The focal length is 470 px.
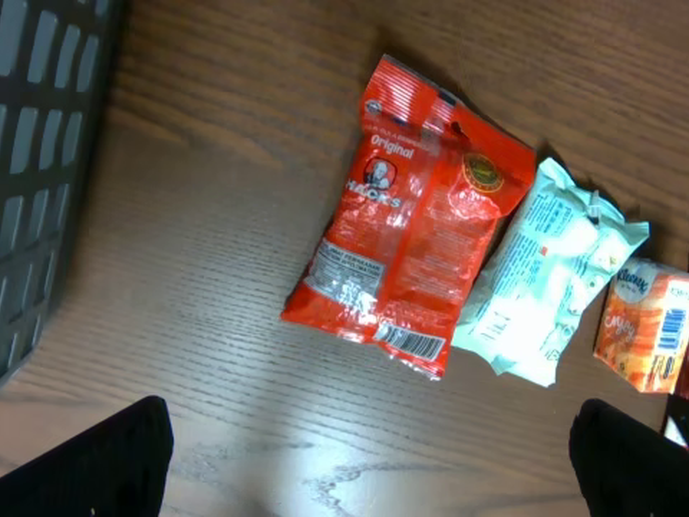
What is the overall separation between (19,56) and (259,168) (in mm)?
135

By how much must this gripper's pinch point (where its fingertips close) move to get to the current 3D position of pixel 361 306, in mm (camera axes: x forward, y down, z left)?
(178, -6, -6)

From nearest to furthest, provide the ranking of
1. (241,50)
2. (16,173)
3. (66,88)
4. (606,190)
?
(16,173), (66,88), (241,50), (606,190)

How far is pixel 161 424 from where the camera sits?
0.096m

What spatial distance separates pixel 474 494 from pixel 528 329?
0.478 ft

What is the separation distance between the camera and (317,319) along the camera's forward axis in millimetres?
282

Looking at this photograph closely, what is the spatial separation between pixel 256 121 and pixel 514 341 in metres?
0.208

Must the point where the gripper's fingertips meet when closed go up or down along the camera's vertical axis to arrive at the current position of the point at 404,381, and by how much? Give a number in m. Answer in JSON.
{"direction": "down", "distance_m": 0.051}

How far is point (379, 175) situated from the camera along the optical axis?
255mm

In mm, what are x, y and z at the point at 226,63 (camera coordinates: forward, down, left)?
(273, -113, 68)

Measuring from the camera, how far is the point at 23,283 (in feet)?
0.748

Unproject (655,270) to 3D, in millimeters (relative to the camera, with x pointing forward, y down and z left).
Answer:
(265, 7, -184)

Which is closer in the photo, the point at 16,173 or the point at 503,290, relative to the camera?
the point at 16,173

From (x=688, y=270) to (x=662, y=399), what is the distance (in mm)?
99

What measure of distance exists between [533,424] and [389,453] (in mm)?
107

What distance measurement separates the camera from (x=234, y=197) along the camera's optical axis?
0.950 ft

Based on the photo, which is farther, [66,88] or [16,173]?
[66,88]

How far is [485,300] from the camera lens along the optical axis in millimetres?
286

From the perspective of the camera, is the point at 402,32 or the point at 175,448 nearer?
the point at 402,32

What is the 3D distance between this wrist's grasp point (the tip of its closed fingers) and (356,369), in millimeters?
226

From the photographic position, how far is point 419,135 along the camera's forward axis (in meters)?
0.258

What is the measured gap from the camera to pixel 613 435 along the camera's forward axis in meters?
0.078

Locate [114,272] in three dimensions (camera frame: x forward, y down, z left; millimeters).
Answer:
(297, 9, 144)

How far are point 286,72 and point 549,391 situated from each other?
0.277 metres

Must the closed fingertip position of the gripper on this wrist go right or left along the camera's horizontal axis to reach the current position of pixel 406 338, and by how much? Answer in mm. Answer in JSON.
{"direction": "right", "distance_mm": 34}

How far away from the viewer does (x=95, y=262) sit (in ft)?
0.969

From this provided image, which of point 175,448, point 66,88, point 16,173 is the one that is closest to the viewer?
point 16,173
